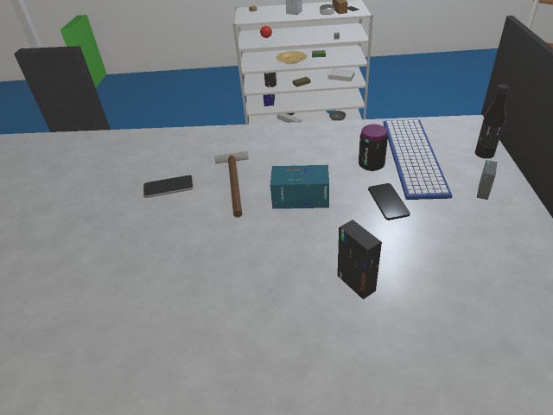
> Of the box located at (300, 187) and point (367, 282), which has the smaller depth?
point (367, 282)
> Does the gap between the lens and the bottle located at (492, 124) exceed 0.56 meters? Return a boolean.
true
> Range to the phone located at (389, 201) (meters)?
around 1.22 meters
